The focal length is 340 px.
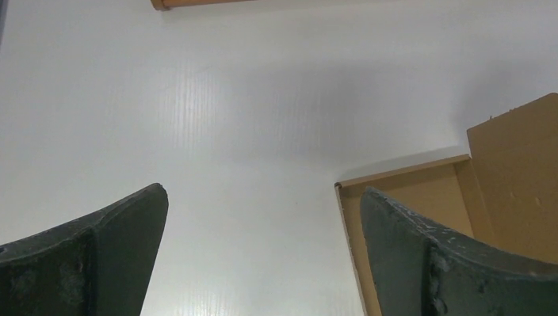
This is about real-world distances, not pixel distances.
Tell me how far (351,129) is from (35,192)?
34.0cm

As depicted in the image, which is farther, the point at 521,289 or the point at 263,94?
the point at 263,94

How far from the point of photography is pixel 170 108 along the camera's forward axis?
36.7 centimetres

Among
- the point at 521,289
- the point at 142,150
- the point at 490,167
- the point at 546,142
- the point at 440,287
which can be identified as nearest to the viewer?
the point at 521,289

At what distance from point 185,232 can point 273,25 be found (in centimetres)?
24.4

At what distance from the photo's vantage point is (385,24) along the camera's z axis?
0.38 m

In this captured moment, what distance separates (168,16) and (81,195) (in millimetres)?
218

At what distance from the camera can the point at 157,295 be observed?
0.34 metres

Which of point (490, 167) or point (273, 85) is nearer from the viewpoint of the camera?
point (490, 167)

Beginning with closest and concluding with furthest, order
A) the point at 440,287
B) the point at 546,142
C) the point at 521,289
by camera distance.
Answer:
1. the point at 521,289
2. the point at 440,287
3. the point at 546,142

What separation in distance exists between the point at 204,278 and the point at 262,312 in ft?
0.22

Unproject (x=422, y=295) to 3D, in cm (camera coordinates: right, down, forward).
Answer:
(3.6, 3.5, 8.7)

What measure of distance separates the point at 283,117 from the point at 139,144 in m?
0.16

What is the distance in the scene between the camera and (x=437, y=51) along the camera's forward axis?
1.231 ft

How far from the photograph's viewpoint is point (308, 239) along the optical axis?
34.6cm

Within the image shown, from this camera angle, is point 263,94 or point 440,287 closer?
point 440,287

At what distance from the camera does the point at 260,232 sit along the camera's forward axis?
348 millimetres

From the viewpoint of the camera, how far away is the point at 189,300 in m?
0.34

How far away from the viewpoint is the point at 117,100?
0.37 metres

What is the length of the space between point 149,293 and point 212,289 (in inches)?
2.49

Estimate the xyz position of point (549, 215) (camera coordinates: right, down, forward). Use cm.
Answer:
(19.6, 4.1, 24.8)

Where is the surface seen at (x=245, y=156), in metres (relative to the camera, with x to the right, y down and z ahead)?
(-0.035, -0.002, 0.359)

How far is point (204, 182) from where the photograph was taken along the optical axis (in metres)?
0.35
